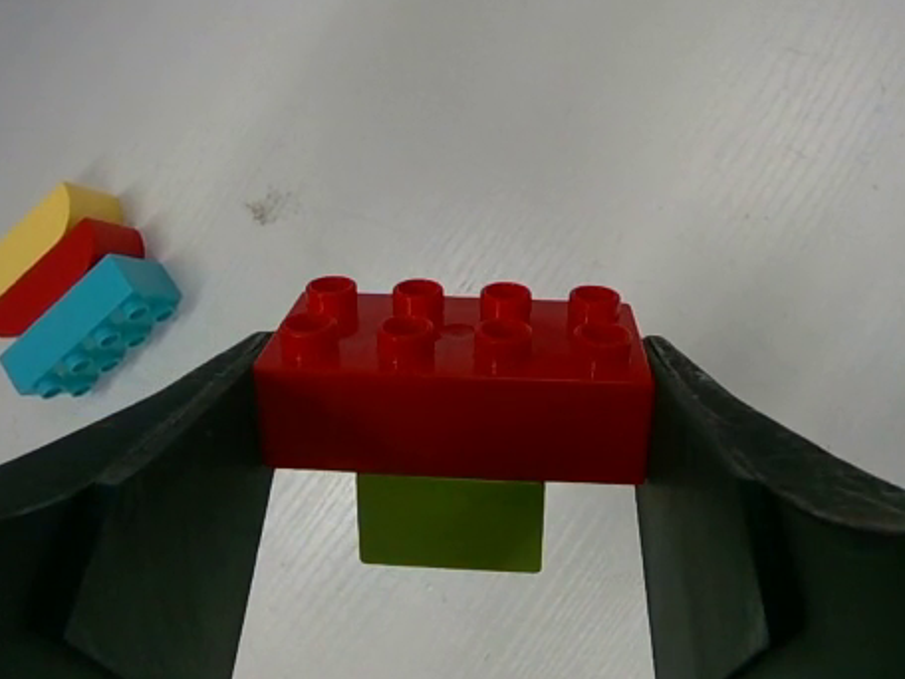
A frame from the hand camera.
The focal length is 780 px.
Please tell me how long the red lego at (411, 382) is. 2.4 inches.
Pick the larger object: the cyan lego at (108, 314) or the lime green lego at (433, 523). The cyan lego.
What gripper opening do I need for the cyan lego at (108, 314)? 1.4 inches.
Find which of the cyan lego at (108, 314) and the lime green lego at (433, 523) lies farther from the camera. The cyan lego.
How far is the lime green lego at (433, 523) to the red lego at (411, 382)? 1.1 inches.
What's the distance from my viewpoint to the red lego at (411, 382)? 4.7 inches.
